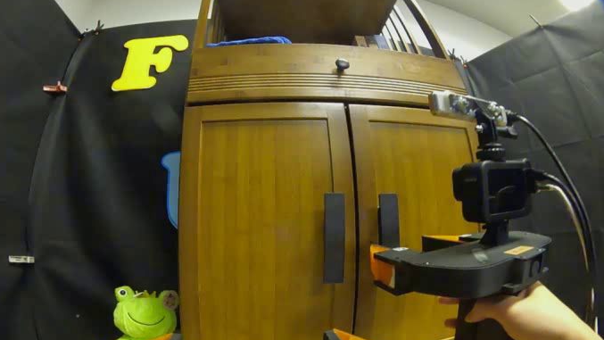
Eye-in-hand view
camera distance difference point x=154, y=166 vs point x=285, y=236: 43.5cm
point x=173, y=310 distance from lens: 49.0cm
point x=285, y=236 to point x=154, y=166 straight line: 65.4cm
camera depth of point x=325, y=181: 46.2cm
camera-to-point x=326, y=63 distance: 51.9cm
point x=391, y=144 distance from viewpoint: 48.5cm
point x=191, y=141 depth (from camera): 44.6cm
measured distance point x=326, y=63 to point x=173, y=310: 65.2cm
